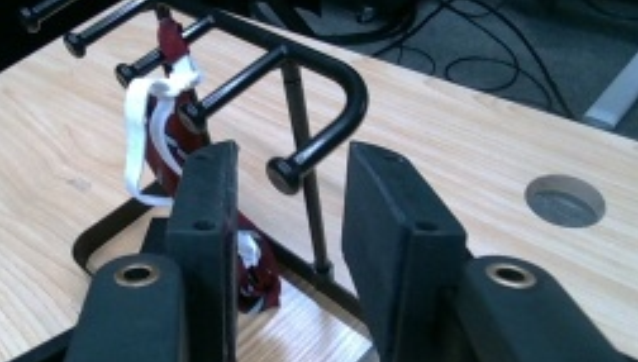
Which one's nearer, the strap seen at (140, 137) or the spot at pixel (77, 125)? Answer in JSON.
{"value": "strap seen at (140, 137)"}

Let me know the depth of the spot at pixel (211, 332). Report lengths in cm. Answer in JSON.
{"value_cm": 7.9}

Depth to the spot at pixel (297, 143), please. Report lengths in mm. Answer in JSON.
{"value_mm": 253}

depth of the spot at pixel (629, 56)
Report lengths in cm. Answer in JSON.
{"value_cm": 156.4}

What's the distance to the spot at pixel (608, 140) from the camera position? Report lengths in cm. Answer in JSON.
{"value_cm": 44.2}

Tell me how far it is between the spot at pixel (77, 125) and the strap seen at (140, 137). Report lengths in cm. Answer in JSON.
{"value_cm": 32.8}

